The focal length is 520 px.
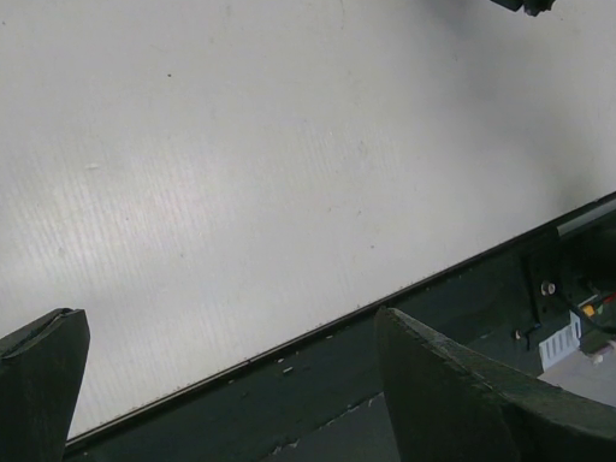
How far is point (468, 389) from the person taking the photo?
9.3 cm

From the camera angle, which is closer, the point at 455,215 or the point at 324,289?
the point at 324,289

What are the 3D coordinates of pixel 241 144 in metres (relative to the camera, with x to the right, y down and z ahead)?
(-0.046, -0.058, 0.352)

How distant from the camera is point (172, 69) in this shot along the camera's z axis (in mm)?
326

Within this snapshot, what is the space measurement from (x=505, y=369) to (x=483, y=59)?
43.2cm

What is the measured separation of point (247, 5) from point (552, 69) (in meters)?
0.325

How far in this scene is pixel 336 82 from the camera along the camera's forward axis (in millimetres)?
397

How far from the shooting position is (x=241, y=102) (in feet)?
1.157

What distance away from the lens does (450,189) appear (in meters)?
0.461

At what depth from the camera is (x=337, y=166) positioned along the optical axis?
0.396m

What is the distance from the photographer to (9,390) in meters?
0.090

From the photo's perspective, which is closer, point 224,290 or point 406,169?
point 224,290

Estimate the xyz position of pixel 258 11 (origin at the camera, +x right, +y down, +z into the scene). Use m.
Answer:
(-0.035, -0.149, 0.361)

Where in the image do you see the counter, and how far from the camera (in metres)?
(138, 143), 0.313 metres

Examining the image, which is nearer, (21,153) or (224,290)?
(21,153)

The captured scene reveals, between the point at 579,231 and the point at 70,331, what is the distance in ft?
1.770

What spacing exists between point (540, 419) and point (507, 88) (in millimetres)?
474

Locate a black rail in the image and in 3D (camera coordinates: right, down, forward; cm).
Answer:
(319, 391), at (0.7, 12.0, 38.8)

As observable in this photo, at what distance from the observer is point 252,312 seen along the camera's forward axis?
0.356 meters
